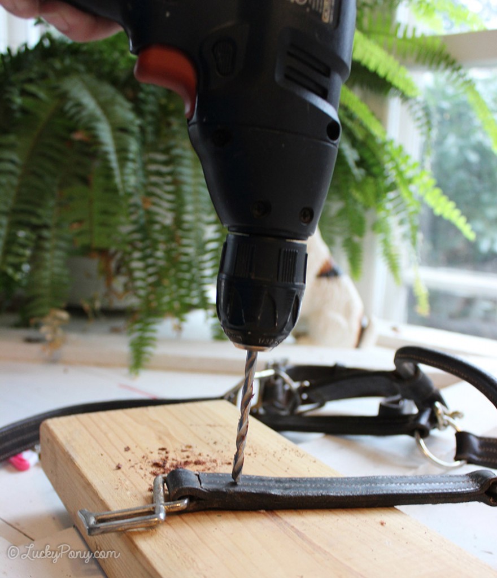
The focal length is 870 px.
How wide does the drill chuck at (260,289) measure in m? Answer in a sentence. The drill chuck at (260,289) is roughly 0.042 m across.
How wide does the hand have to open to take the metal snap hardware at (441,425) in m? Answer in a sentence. The span of the metal snap hardware at (441,425) from edge to edge is 0.041 m.
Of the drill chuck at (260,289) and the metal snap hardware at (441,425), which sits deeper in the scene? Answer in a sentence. Ranking the drill chuck at (260,289) and the metal snap hardware at (441,425) by depth, the farther comes out as the metal snap hardware.
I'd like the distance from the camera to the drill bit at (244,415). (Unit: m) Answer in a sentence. From the look of it, the drill bit at (244,415) is 0.442 m from the camera.
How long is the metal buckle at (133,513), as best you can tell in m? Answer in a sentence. The maximum extent of the metal buckle at (133,513) is roughly 0.052 m.
